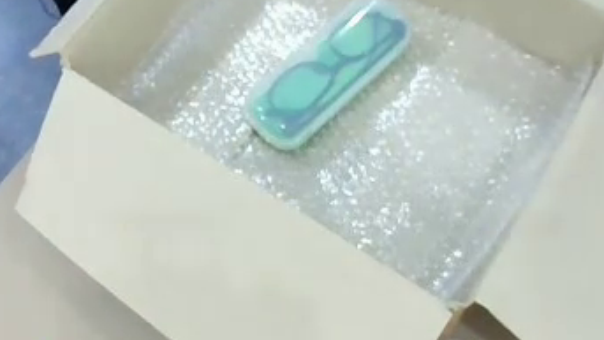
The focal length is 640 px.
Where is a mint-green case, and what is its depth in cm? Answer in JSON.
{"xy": [312, 85], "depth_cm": 51.7}
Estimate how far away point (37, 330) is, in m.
0.510
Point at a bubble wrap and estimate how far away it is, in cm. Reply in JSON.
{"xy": [423, 171], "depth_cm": 48.9}
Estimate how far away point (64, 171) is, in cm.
48.4
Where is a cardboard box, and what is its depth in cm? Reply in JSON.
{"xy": [317, 332], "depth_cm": 39.4}
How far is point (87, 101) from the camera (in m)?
0.474
